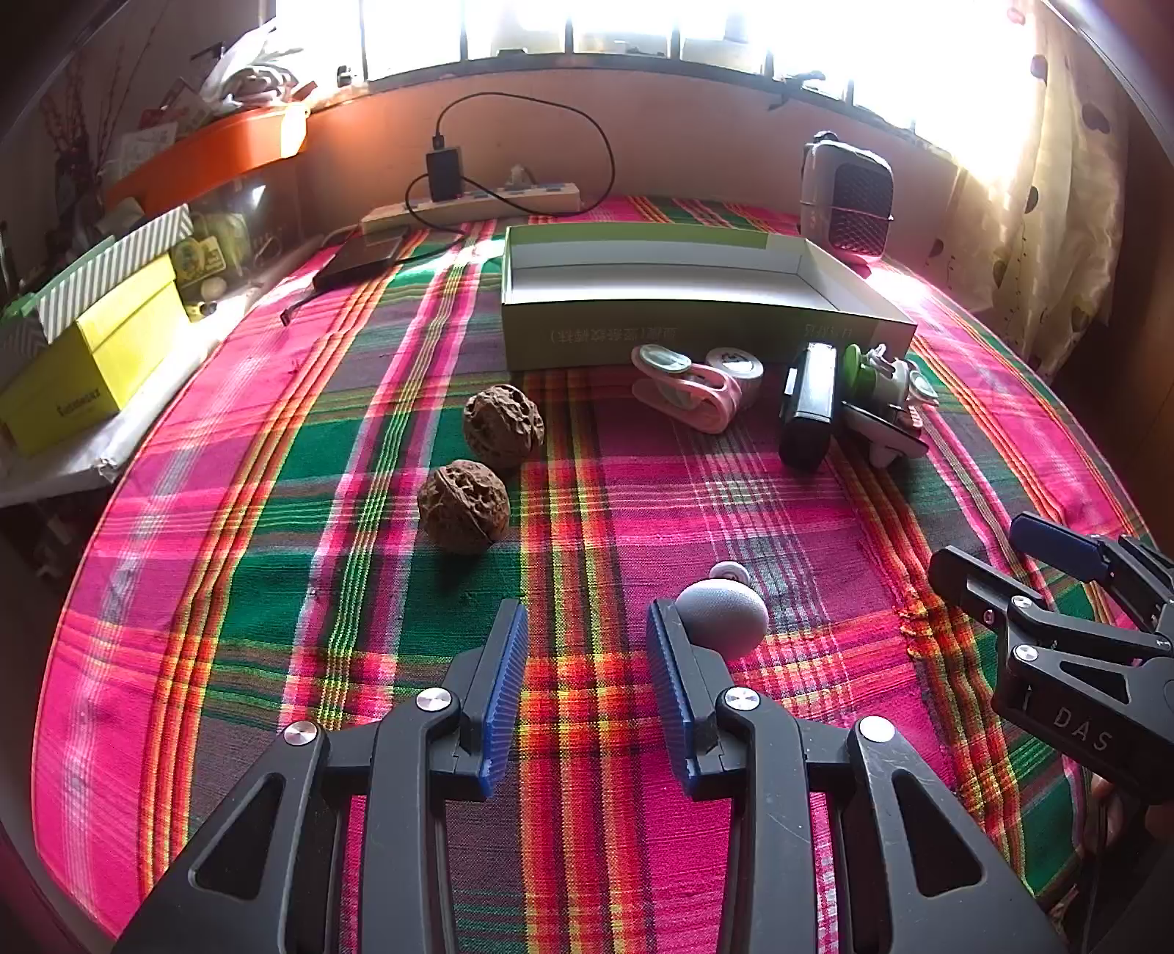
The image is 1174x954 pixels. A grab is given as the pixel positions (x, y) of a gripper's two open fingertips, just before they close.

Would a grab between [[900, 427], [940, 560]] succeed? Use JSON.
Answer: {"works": false, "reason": "finger_hits_object"}

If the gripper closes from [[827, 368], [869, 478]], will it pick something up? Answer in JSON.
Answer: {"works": true}

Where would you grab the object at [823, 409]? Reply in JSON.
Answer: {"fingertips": [[776, 370], [919, 484]]}

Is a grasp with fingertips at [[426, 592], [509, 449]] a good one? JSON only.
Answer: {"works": false, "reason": "blocked"}

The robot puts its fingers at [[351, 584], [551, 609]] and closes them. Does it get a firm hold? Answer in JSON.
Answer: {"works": false, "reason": "misses"}

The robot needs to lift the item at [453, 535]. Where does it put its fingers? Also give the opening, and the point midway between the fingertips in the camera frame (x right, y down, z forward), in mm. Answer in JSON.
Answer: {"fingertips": [[396, 545], [540, 500]], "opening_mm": 51, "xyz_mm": [-39, 8, 145]}

